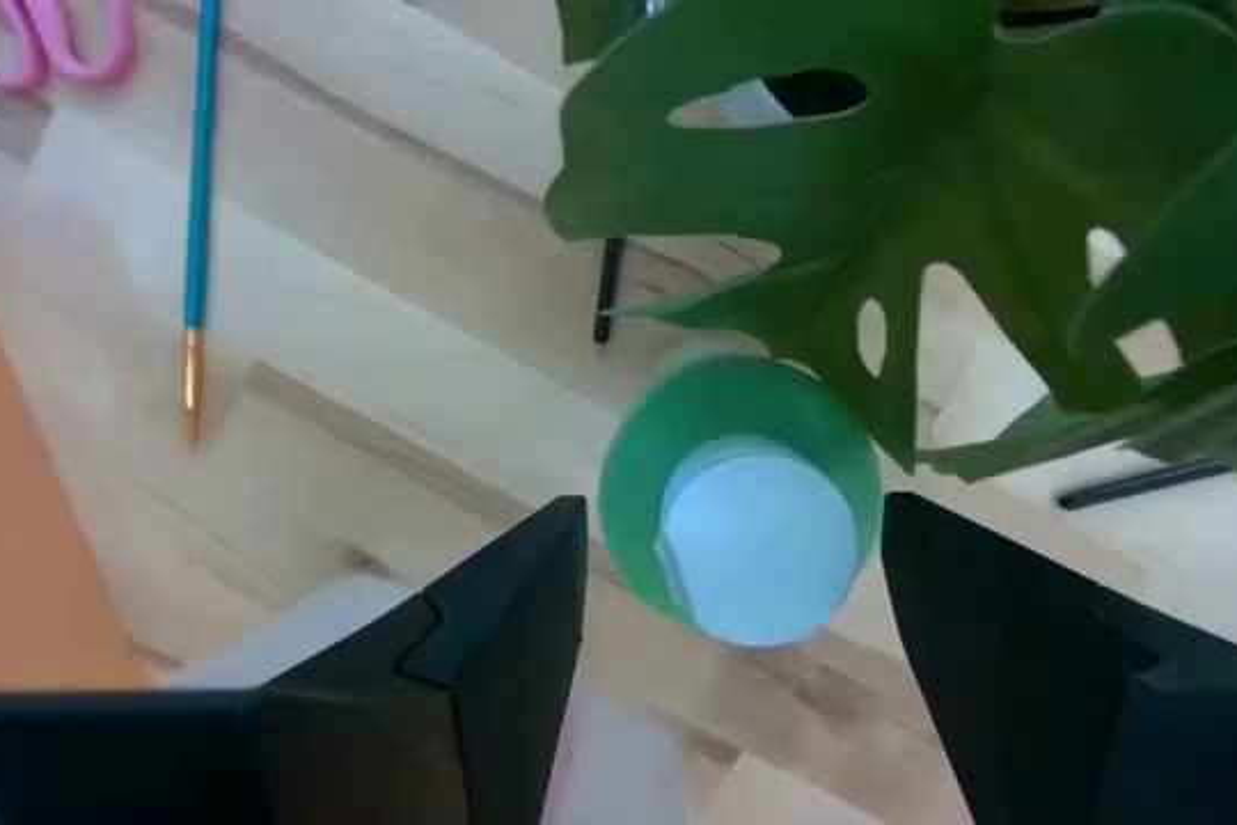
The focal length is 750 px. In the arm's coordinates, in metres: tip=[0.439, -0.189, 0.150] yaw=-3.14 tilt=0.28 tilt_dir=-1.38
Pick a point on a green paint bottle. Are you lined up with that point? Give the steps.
Green paint bottle: at (741, 516)
Going straight down, the gripper lands at: (751, 534)
Error right in the image ≈ -0.002 m
Error up in the image ≈ 0.004 m
Image right, in the arm's axes = (cos(yaw), sin(yaw)) = (cos(-3.14), sin(-3.14)) = (-1.000, -0.002)
Image up, in the arm's axes = (-sin(yaw), cos(yaw)) = (0.002, -1.000)
Move = error right × image right + error up × image up = -0.002 × (-1.000, -0.002) + 0.004 × (0.002, -1.000) = (0.002, -0.004) m
New position = tip + move = (0.439, -0.189) + (0.002, -0.004) = (0.441, -0.193) m
Length of the move = √(0.002² + (-0.004)²) = 0.004 m
Lined up (within 0.02 m)? 0.004 < 0.02, so yes
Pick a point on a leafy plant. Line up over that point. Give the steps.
Leafy plant: at (1050, 207)
Going straight down, the gripper lands at: (751, 534)
Error right in the image ≈ 0.034 m
Error up in the image ≈ 0.044 m
Image right, in the arm's axes = (cos(yaw), sin(yaw)) = (cos(-3.14), sin(-3.14)) = (-1.000, -0.002)
Image up, in the arm's axes = (-sin(yaw), cos(yaw)) = (0.002, -1.000)
Move = error right × image right + error up × image up = 0.034 × (-1.000, -0.002) + 0.044 × (0.002, -1.000) = (-0.034, -0.044) m
New position = tip + move = (0.439, -0.189) + (-0.034, -0.044) = (0.405, -0.233) m
Length of the move = √((-0.034)² + (-0.044)²) = 0.056 m
Already lined up (within 0.02 m)? 0.056 ≥ 0.02, so no
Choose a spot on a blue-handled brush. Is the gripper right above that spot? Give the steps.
Blue-handled brush: at (198, 207)
Going straight down, the gripper lands at: (751, 534)
Error right in the image ≈ -0.186 m
Error up in the image ≈ 0.074 m
Image right, in the arm's axes = (cos(yaw), sin(yaw)) = (cos(-3.14), sin(-3.14)) = (-1.000, -0.002)
Image up, in the arm's axes = (-sin(yaw), cos(yaw)) = (0.002, -1.000)
Move = error right × image right + error up × image up = -0.186 × (-1.000, -0.002) + 0.074 × (0.002, -1.000) = (0.186, -0.074) m
New position = tip + move = (0.439, -0.189) + (0.186, -0.074) = (0.625, -0.263) m
Length of the move = √(0.186² + (-0.074)²) = 0.200 m
Lined up (within 0.02 m)? 0.200 ≥ 0.02, so no
